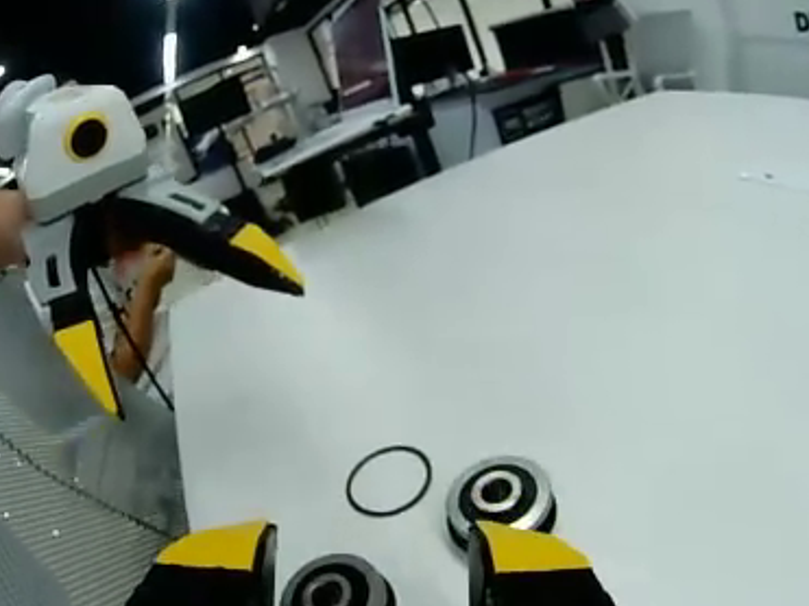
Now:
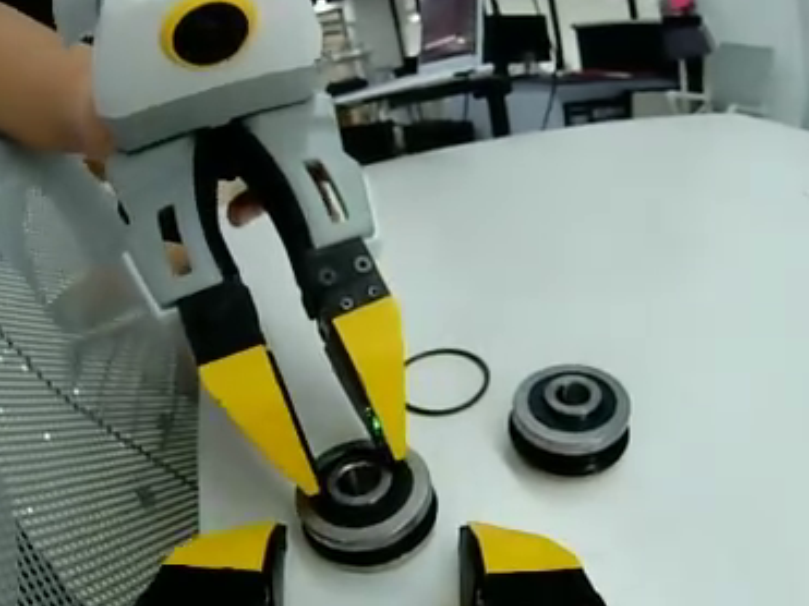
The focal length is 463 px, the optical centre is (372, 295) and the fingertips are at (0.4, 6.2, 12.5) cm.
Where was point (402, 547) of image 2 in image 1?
out of view
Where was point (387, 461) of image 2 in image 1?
[346, 573]
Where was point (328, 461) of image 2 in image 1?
[299, 578]
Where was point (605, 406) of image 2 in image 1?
[525, 496]
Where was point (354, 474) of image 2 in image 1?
[320, 590]
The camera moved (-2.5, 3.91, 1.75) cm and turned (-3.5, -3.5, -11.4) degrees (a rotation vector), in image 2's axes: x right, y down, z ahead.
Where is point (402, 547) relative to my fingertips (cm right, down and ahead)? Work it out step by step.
Match in image 1: out of view, so can't triangulate
Estimated depth ≈ 11.8 cm
Right of the camera ≈ 0.9 cm
Down from the camera ≈ 7.2 cm
From the fingertips = (right, down, depth) − fingertips = (0.9, 7.2, 11.8) − (0.4, 6.2, 12.5) = (0.5, 1.0, -0.7) cm
Between the fingers? maybe
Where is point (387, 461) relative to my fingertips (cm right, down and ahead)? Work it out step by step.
Match in image 1: (346, 573)
Lens distortion: too large to triangulate
Estimated depth ≈ 13.4 cm
Right of the camera ≈ 0.4 cm
Down from the camera ≈ 5.0 cm
From the fingertips = (right, down, depth) − fingertips = (0.4, 5.0, 13.4) − (0.4, 6.2, 12.5) = (0.0, -1.2, 0.9) cm
Between the fingers? maybe
